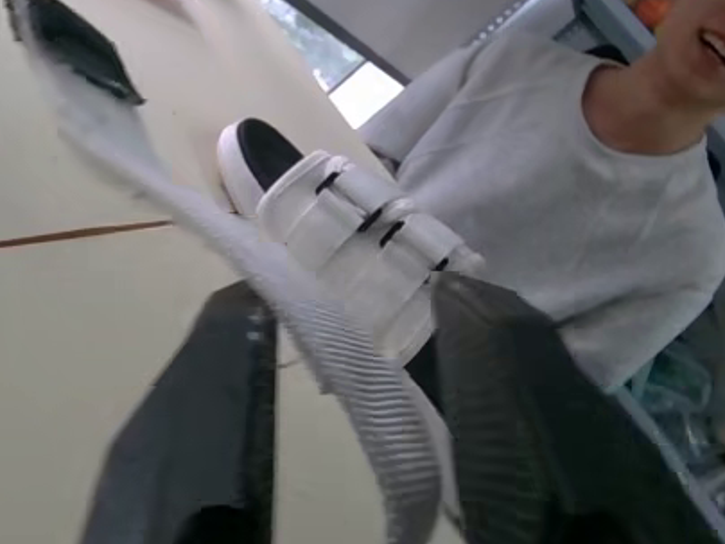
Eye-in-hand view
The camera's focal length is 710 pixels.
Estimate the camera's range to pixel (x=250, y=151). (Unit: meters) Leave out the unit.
0.352
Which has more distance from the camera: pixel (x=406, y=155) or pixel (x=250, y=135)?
pixel (x=406, y=155)
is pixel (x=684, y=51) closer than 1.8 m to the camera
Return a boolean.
true
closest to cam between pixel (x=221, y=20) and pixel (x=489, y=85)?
pixel (x=221, y=20)
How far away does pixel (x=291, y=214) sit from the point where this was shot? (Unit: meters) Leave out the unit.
0.329
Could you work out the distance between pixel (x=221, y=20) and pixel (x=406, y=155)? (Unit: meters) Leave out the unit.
0.408
